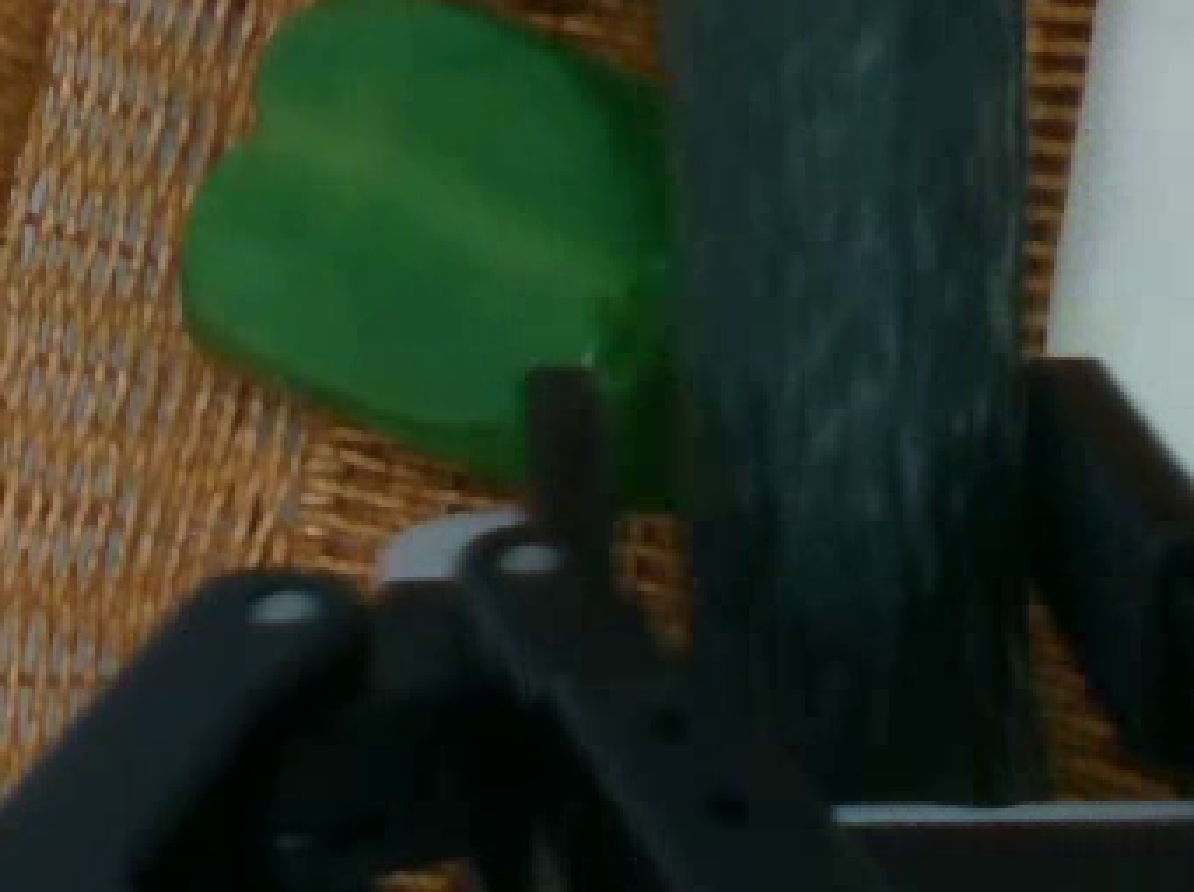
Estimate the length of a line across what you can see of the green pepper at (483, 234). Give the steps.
Actual size ≈ 6.0 cm
Edges: (391, 437), (569, 46)
Size in the image = √((569 - 391)² + (437 - 46)²) = 430 px
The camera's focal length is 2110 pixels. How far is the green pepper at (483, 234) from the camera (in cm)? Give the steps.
Distance = focal length × actual size / size in the image = 2110 × 6.0 / 430 = 29.4 cm
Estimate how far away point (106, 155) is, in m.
0.35
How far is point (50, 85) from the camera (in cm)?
34.2
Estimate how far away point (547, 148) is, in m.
0.29
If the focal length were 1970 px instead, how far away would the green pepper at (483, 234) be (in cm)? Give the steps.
Distance = focal length × actual size / size in the image = 1970 × 6.0 / 430 = 27.5 cm
